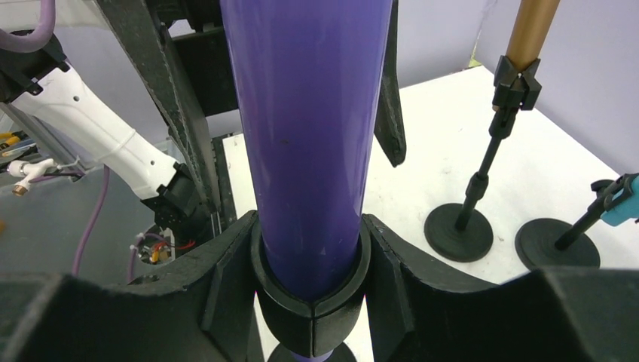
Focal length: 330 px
Question: At what distance from the camera does the microphone at (305, 129) appear?
Answer: about 6.8 centimetres

Question: Work out how far point (591, 102) is from the camera's viewpoint.
Answer: about 62.5 centimetres

Question: whats closer to the camera point (181, 344) or the clip at (310, 305)
Answer: point (181, 344)

Question: Which is the more distant of point (448, 83) and point (496, 174)?
Answer: point (448, 83)

Question: Which is nearest the camera out of point (307, 113) and point (575, 113)?
Answer: point (307, 113)

